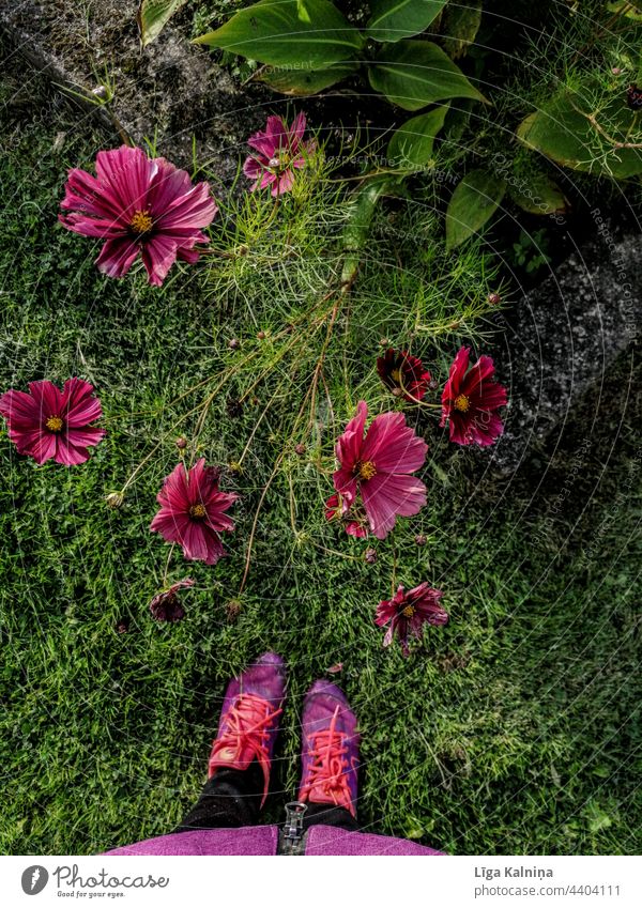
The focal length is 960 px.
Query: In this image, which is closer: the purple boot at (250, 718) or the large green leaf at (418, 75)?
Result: the large green leaf
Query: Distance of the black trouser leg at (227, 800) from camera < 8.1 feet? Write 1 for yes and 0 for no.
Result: 1
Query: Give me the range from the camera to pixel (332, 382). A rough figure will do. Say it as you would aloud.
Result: five feet
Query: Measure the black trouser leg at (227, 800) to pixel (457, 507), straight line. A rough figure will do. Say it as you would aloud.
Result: two feet
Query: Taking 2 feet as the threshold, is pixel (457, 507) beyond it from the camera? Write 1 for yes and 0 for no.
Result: 1
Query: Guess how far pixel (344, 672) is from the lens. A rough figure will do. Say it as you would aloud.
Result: five feet
